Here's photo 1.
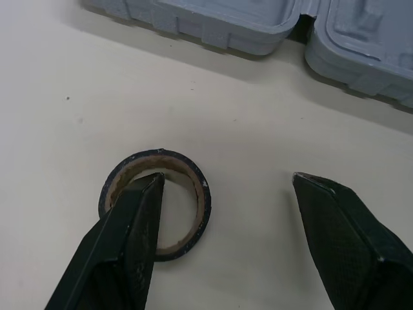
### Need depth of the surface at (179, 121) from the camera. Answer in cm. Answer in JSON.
{"value_cm": 11.5}

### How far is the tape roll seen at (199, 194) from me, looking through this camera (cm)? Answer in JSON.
{"value_cm": 9.5}

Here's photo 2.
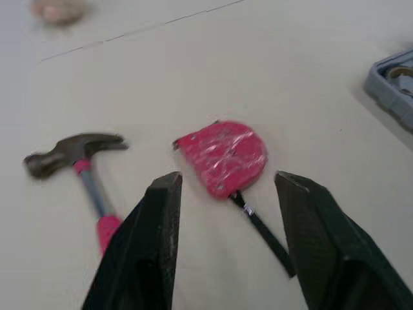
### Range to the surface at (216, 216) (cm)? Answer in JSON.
{"value_cm": 18.5}

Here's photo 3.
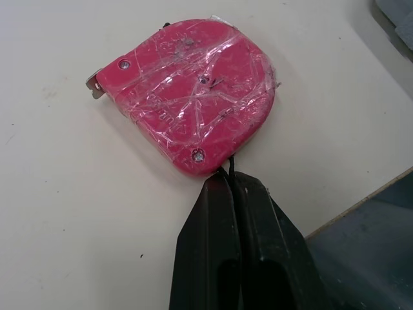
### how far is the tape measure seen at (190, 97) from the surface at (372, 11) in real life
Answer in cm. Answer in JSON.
{"value_cm": 11.0}

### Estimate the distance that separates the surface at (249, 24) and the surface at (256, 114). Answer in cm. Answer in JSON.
{"value_cm": 5.6}

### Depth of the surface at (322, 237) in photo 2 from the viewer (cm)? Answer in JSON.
{"value_cm": 6.3}

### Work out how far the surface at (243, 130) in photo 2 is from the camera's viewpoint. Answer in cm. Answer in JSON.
{"value_cm": 20.2}

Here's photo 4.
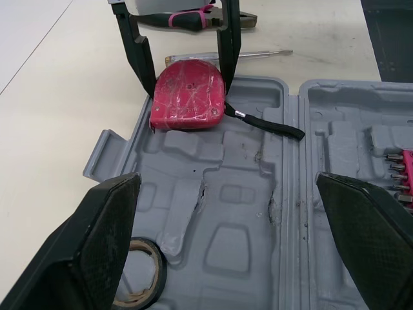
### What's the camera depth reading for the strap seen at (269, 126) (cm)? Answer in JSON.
{"value_cm": 19.0}

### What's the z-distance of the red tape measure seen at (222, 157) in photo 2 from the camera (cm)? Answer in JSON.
{"value_cm": 18.9}

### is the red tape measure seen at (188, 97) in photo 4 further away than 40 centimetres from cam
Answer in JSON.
{"value": false}

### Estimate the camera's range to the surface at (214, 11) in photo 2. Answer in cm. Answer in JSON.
{"value_cm": 32.1}

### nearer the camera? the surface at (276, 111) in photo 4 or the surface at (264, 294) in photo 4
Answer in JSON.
{"value": "surface at (264, 294) in photo 4"}

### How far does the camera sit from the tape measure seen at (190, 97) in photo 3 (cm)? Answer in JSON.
{"value_cm": 9.4}

